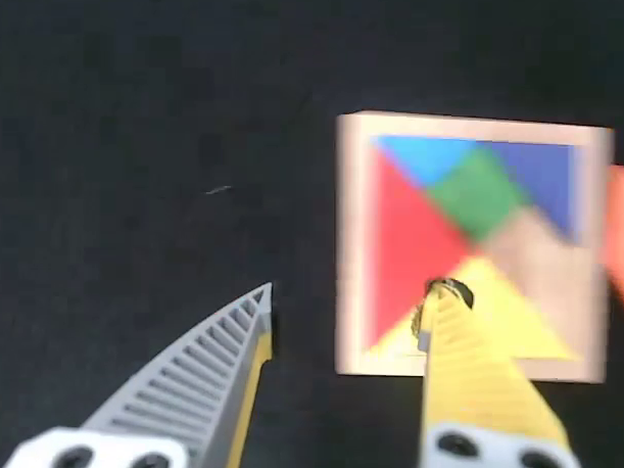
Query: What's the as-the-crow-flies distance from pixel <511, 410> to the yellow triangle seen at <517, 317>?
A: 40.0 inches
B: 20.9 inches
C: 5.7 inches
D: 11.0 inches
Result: C
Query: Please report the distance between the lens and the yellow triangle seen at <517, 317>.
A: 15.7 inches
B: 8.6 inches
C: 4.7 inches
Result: B
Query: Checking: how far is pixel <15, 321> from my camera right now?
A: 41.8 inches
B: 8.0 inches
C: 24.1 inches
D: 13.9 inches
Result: B
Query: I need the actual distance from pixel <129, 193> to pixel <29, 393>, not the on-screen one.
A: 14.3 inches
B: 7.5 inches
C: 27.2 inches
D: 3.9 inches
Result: D
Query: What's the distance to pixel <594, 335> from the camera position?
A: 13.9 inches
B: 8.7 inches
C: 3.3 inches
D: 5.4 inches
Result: B
